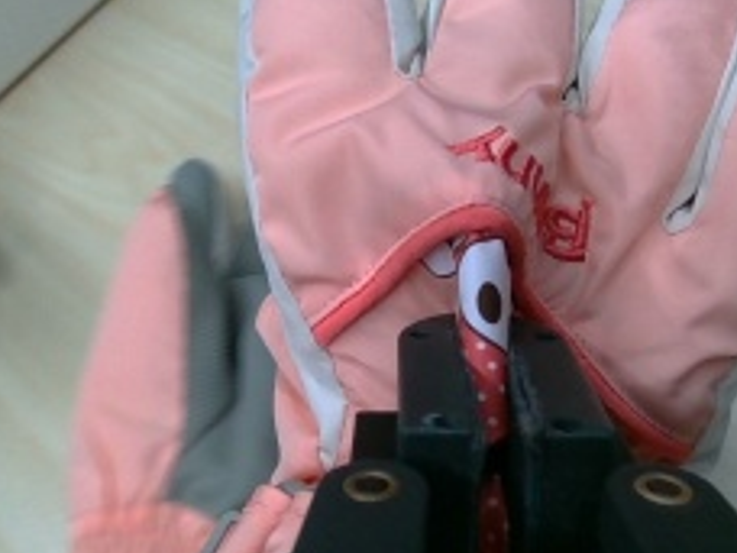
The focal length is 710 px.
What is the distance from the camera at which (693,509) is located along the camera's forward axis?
0.206ft

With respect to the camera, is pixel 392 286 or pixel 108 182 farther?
pixel 108 182

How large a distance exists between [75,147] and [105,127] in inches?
0.67

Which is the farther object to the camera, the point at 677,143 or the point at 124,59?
the point at 124,59

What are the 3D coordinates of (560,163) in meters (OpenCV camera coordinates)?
(0.031, -0.018, 0.111)

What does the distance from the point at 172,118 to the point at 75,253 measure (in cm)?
7.9

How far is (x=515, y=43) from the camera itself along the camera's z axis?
0.101 metres

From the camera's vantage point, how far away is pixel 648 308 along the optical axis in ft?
0.333

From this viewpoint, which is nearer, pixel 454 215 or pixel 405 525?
pixel 405 525

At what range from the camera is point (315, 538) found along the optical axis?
2.40 inches

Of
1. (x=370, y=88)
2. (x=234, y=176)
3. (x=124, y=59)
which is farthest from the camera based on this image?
(x=124, y=59)

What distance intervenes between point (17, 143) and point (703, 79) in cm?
35.8

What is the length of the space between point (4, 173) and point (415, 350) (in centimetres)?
33.8

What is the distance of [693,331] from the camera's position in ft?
0.317

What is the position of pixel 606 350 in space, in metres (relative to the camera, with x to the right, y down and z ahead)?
(0.036, 0.011, 0.105)

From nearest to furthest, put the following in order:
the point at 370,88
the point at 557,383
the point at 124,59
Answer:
1. the point at 557,383
2. the point at 370,88
3. the point at 124,59

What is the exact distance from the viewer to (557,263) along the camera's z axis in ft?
0.364

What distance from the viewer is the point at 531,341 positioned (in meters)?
0.092

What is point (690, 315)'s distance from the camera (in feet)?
0.317

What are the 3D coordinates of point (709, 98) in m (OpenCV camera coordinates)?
(0.048, -0.025, 0.098)

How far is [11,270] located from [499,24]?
0.952 feet

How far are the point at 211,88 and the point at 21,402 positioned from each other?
166 millimetres

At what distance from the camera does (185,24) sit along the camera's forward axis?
0.378 m
